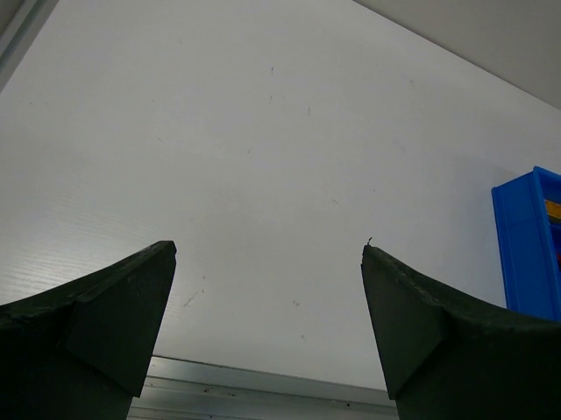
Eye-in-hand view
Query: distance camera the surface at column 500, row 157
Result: 69.2 centimetres
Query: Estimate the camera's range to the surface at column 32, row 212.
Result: 35.3 centimetres
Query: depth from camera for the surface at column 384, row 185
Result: 54.6 centimetres
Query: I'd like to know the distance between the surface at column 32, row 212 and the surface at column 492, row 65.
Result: 92.1 centimetres
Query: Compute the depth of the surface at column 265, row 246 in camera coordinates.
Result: 43.5 centimetres
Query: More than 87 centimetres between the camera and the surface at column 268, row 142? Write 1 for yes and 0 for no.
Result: 0
